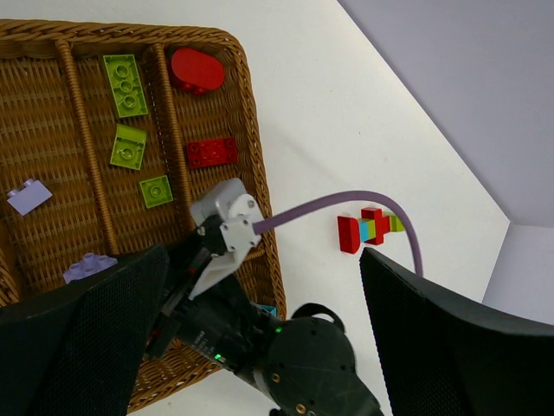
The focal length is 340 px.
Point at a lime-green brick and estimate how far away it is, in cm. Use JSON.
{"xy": [157, 191], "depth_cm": 39.8}
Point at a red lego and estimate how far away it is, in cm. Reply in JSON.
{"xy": [204, 153], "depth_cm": 42.4}
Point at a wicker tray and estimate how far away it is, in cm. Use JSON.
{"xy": [58, 114], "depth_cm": 35.3}
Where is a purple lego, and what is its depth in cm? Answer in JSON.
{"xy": [93, 263], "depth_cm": 31.4}
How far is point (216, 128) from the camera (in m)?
0.450
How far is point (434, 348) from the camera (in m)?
0.079
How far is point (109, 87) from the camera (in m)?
0.371
